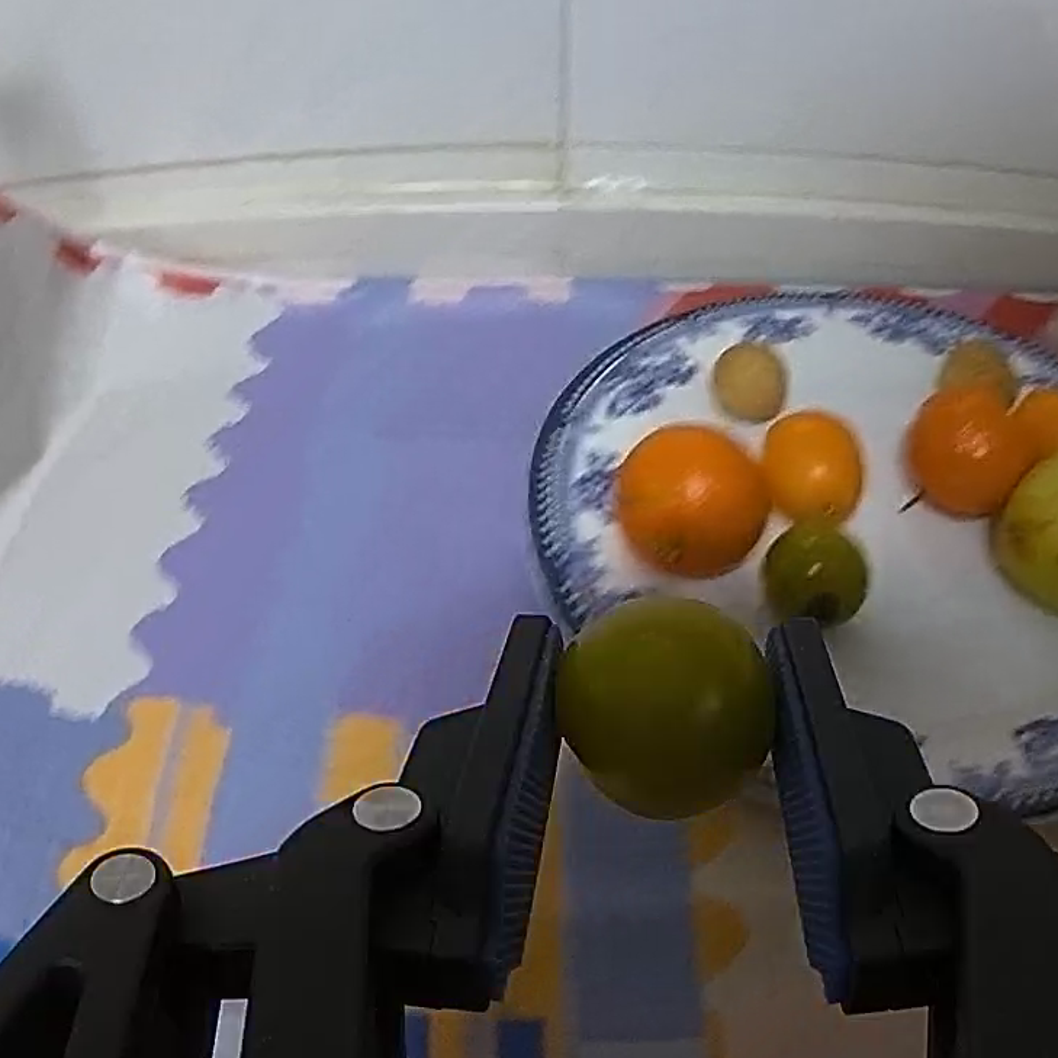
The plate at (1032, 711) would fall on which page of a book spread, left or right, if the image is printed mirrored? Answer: Left
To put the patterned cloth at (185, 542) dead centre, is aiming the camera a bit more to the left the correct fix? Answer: Yes
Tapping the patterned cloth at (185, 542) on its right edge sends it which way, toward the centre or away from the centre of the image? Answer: Away from the centre
